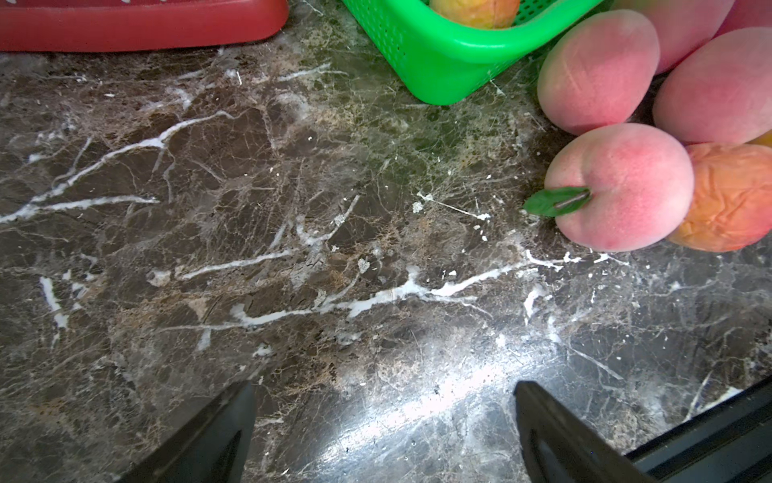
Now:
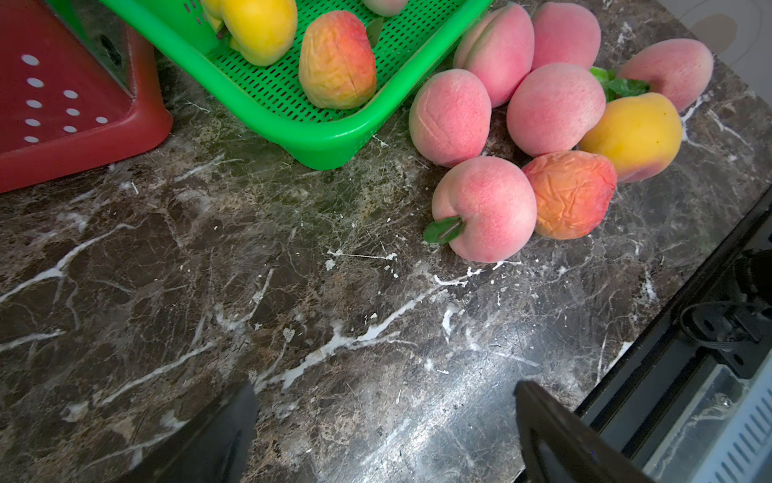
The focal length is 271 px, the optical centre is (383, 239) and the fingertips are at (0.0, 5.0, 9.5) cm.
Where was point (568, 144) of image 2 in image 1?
[744, 136]
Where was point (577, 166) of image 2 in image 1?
[760, 162]
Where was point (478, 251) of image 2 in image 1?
[601, 232]
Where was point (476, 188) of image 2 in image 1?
[630, 156]
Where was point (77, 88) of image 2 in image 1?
out of view
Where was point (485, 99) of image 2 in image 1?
[656, 56]
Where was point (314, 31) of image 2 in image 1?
out of view
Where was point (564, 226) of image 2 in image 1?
[712, 232]
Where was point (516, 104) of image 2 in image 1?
[687, 74]
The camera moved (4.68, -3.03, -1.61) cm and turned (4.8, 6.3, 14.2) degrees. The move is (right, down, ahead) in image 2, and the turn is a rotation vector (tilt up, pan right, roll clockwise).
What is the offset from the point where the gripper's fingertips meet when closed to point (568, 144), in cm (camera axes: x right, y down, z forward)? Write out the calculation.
Match in image 1: (744, 136)
Lens distortion: small
With the camera's turn undone = (744, 136) rotated by (-4.8, -6.3, -14.2) degrees = (635, 103)
Disparity in x = 635 − 568 = 67 px
Pixels from centre = 635 − 383 = 252 px
Depth = (focal length × move right − pixels from centre × move ahead) / disparity = (271 × 4.68 − 252 × (-1.61)) / 67 = (1268.28 − (-405.72)) / 67 = 1674 / 67 = 25.0 cm
Right of the camera ≈ 17.1 cm
Down from the camera ≈ -8.2 cm
From the fingertips = (right, down, depth) − fingertips = (17.1, -8.2, 25.0) − (0.0, 5.0, 9.5) = (17.1, -13.2, 15.5) cm
Is that point where the fingertips would close? no
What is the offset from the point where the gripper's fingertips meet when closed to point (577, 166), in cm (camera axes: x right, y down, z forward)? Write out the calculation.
Match in image 1: (760, 162)
Lens distortion: small
With the camera's turn undone = (760, 162) rotated by (-4.8, -6.3, -14.2) degrees = (653, 121)
Disparity in x = 653 − 577 = 76 px
Pixels from centre = 653 − 383 = 270 px
Depth = (focal length × move right − pixels from centre × move ahead) / disparity = (271 × 4.68 − 270 × (-1.61)) / 76 = (1268.28 − (-434.7)) / 76 = 1702.98 / 76 = 22.4 cm
Right of the camera ≈ 16.1 cm
Down from the camera ≈ -5.7 cm
From the fingertips = (right, down, depth) − fingertips = (16.1, -5.7, 22.4) − (0.0, 5.0, 9.5) = (16.1, -10.7, 12.9) cm
Is that point where the fingertips would close? no
